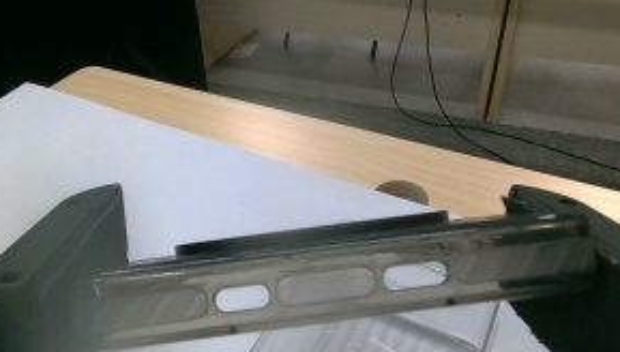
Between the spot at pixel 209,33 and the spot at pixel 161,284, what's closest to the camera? the spot at pixel 161,284
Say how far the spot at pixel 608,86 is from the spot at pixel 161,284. about 1.93 metres
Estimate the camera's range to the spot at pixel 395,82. about 1.82 metres
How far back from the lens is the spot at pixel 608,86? about 1.67 metres
